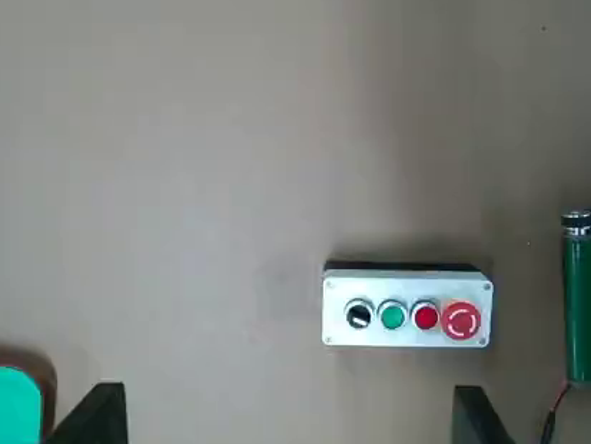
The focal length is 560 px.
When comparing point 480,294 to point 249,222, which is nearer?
point 480,294

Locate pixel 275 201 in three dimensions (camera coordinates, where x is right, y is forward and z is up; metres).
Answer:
(-0.021, 0.608, 0.023)

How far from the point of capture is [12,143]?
0.61m

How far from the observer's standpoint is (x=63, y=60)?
593 mm

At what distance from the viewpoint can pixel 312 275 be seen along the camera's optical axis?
0.62 m

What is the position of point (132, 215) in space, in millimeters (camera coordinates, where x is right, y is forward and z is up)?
(-178, 618, 7)

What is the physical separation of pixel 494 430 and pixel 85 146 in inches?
22.62

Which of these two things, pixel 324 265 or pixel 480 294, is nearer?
pixel 480 294

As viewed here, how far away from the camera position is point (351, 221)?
1.997 feet

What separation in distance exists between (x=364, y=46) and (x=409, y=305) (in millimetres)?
272

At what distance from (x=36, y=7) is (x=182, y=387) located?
441mm

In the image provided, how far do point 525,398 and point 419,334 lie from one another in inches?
7.59

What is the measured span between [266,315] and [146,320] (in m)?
0.14

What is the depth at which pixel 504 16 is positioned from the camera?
566 millimetres

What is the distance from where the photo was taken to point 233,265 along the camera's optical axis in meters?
0.62

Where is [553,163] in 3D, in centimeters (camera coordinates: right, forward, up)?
(28.1, 58.9, 6.3)

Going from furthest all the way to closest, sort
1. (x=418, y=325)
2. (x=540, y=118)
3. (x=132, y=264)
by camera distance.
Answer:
(x=132, y=264)
(x=540, y=118)
(x=418, y=325)

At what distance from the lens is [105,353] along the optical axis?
645 millimetres

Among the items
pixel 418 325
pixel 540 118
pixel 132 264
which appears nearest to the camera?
pixel 418 325

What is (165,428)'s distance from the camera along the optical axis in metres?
0.66

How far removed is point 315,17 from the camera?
575 mm

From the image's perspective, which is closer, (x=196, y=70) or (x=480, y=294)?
(x=480, y=294)

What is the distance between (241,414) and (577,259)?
0.41m
